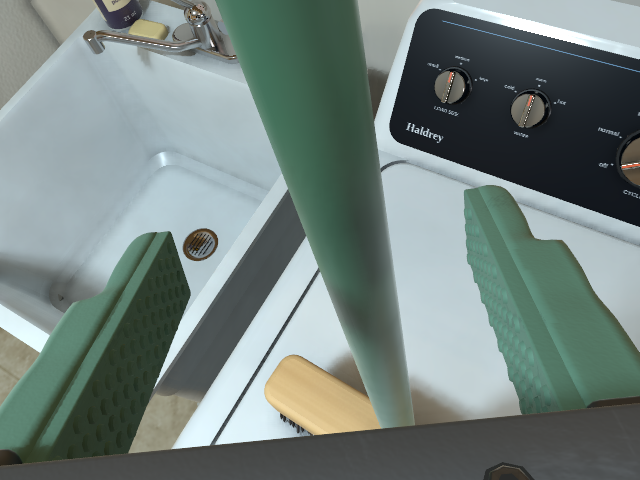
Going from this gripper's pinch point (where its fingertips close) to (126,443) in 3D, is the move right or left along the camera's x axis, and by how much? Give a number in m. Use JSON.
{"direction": "left", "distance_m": 0.037}

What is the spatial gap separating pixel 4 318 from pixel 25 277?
14.86 inches

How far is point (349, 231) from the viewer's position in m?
0.140

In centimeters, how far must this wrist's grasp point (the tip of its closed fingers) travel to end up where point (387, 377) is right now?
11.4

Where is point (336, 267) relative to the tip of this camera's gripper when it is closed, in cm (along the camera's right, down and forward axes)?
(0.4, 0.6, 0.5)

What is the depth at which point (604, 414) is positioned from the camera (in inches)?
2.42

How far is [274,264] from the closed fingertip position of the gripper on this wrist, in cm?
87.7

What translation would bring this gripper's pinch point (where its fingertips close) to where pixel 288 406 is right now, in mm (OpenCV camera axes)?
(-27, 142, 362)

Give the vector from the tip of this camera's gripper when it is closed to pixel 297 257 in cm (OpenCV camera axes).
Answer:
(-2.7, 2.0, 55.5)

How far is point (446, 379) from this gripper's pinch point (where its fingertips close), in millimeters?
488

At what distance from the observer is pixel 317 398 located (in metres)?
0.514

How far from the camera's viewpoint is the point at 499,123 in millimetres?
677

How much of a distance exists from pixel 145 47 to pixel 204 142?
0.301 meters

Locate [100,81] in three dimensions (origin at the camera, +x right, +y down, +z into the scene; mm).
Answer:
(-444, -321, 1210)

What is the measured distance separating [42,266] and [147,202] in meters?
0.261

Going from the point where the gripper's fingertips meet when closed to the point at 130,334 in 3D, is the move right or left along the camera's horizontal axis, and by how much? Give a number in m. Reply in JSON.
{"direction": "left", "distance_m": 0.038}

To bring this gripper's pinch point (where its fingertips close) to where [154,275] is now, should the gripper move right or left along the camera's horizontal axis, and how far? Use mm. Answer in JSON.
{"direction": "left", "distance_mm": 38}

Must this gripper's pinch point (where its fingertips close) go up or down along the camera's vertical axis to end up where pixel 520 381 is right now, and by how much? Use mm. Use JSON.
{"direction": "down", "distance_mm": 23}

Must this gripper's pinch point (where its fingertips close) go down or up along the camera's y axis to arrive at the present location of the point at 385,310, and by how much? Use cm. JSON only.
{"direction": "down", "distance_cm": 2.1}

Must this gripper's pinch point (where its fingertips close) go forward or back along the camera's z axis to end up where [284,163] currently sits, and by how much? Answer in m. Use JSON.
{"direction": "back", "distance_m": 0.032}
